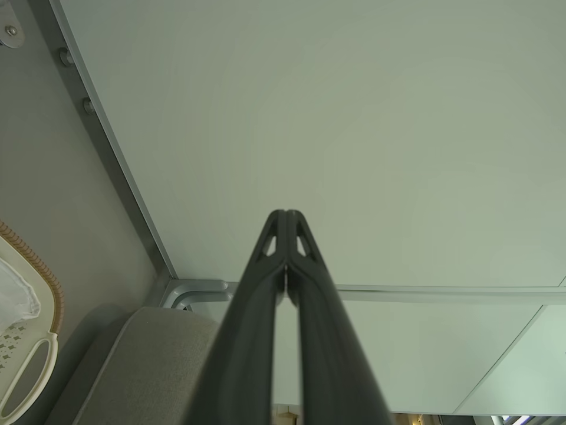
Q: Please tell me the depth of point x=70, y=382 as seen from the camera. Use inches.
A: 21.3 inches or so.
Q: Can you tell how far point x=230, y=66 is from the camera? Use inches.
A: Estimated at 20.0 inches.
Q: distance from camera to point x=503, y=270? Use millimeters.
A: Point x=503, y=270 sits about 789 millimeters away.
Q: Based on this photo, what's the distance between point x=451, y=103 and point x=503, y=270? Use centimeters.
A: About 53.9 centimeters.
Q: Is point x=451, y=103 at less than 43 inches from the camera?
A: Yes.
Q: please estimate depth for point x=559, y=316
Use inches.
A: About 35.8 inches.
